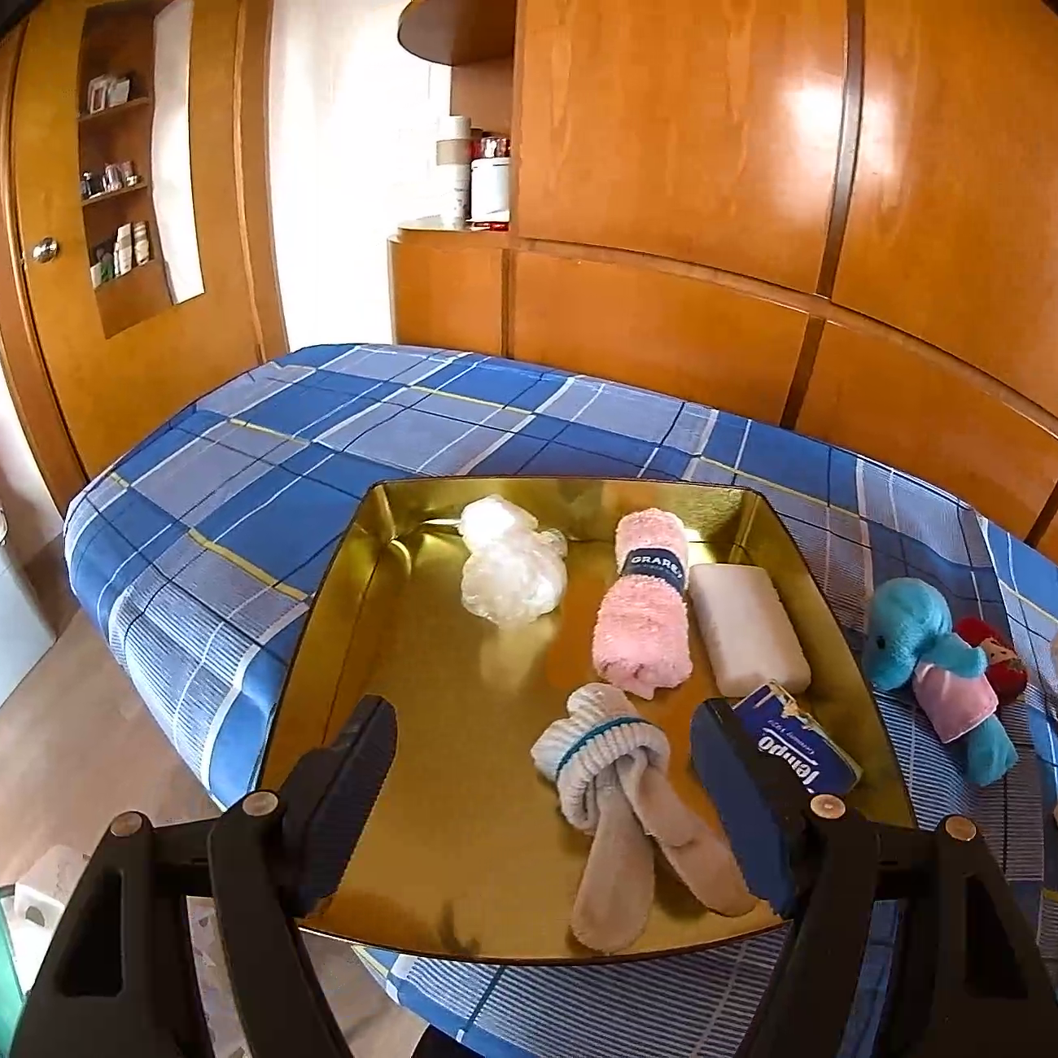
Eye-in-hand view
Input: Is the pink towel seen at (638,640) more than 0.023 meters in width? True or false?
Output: true
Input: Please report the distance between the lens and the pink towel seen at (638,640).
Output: 23.9 centimeters
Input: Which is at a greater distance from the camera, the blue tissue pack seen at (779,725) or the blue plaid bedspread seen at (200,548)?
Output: the blue plaid bedspread
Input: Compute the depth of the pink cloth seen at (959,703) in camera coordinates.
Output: 20.4 centimeters
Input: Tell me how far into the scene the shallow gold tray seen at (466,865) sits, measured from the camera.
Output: 19.1 centimeters
